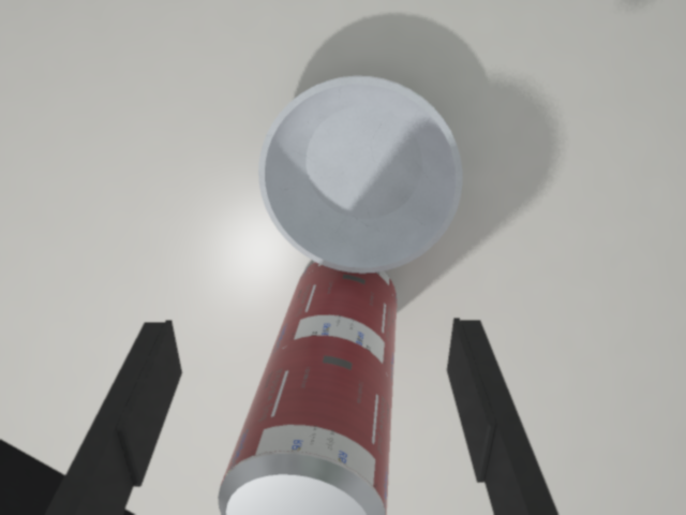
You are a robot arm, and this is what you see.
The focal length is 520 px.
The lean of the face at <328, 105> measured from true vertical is 45 deg.
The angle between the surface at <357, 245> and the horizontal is 59 deg.
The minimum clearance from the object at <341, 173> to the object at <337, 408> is 0.4 cm.
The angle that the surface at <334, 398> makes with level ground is 90 deg.
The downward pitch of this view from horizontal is 61 deg.
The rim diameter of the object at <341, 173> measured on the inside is 7.9 cm.
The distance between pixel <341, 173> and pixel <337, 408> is 11.4 cm.
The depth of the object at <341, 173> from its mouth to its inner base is 2.5 cm.
